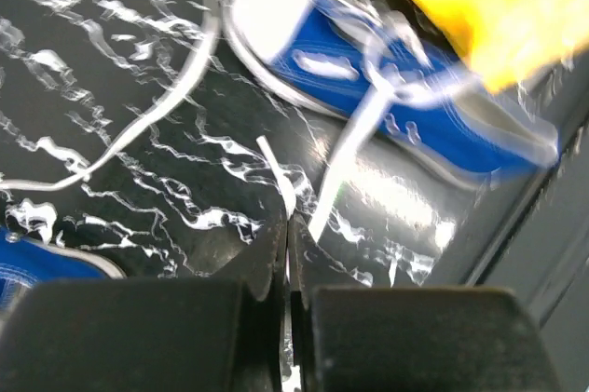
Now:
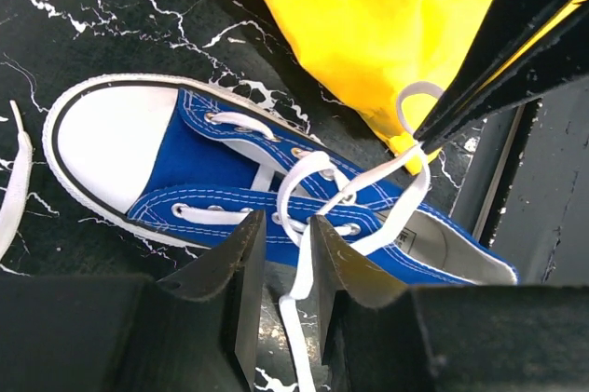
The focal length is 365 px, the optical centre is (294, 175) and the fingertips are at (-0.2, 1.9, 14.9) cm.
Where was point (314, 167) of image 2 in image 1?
[400, 32]
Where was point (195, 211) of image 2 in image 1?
[307, 56]
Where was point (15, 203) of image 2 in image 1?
[202, 59]
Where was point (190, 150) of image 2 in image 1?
[315, 27]
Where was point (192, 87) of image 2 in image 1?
out of view
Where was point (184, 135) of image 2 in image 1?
[313, 19]
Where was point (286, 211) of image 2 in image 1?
[372, 61]
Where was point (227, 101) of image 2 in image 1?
[346, 6]
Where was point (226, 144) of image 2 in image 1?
[338, 25]
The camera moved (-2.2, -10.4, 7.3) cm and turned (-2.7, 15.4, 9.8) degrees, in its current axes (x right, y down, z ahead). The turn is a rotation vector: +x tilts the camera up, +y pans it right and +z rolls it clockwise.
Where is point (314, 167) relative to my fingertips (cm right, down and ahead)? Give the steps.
Same point in image 1: (400, 32)
Lens distortion: small
Without the rotation = (400, 32) rotated by (2.7, -15.4, -9.8) degrees = (274, 9)
Shift in y = 9 − 167 = -158 px
Pixels from centre = 9 − 175 = -166 px
Depth = (focal length × move down − pixels from centre × move ahead) ÷ shift = (365 × (-10.4) − (-166) × 7.3) ÷ (-158) = (-3796 − (-1211.8)) ÷ (-158) = -2584.2 ÷ (-158) = 16.4 cm
Right of the camera = (x − centre x) × depth ÷ focal length = (314 − 294) × 16.4 ÷ 365 = 0.9 cm
Down from the camera = (y − centre y) × depth ÷ focal length = (167 − 175) × 16.4 ÷ 365 = -0.4 cm
From the fingertips = (right, down, depth) − fingertips = (0.9, -0.4, 16.4) − (-0.2, 1.9, 14.9) = (1.1, -2.3, 1.5) cm
Between the fingers? no
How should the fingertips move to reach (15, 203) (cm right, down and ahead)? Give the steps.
Same point in image 1: (202, 59)
Lens distortion: small
Without the rotation = (202, 59) rotated by (2.7, -15.4, -9.8) degrees = (61, 53)
Shift in y = 53 − 203 = -150 px
Pixels from centre = 53 − 175 = -122 px
Depth = (focal length × move down − pixels from centre × move ahead) ÷ shift = (365 × (-10.4) − (-122) × 7.3) ÷ (-150) = (-3796 − (-890.6)) ÷ (-150) = -2905.4 ÷ (-150) = 19.4 cm
Right of the camera ≈ -15.1 cm
Down from the camera ≈ 1.5 cm
From the fingertips = (right, down, depth) − fingertips = (-15.1, 1.5, 19.4) − (-0.2, 1.9, 14.9) = (-14.9, -0.4, 4.5) cm
Between the fingers? no
